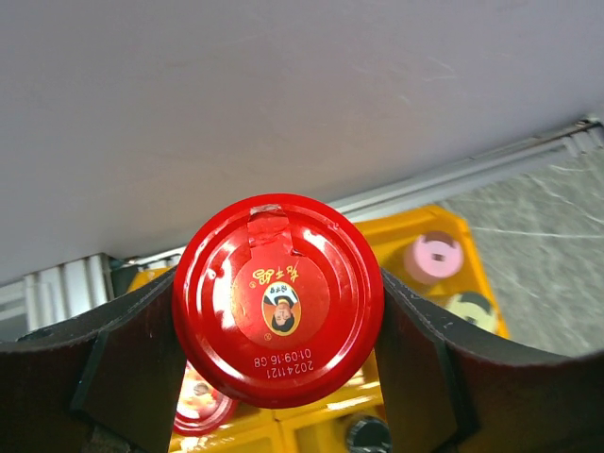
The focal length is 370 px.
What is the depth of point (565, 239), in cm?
47.9
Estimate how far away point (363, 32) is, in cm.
24.0
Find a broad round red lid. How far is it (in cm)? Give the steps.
Location: (277, 306)
Edges: (277, 194), (277, 407)
Apparent span = 407 - 194 = 213 px
Actual span ≈ 6.2 cm
Depth = focal length × actual span / apparent span = 370 × 6.2 / 213 = 10.8 cm
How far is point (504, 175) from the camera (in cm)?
50.9
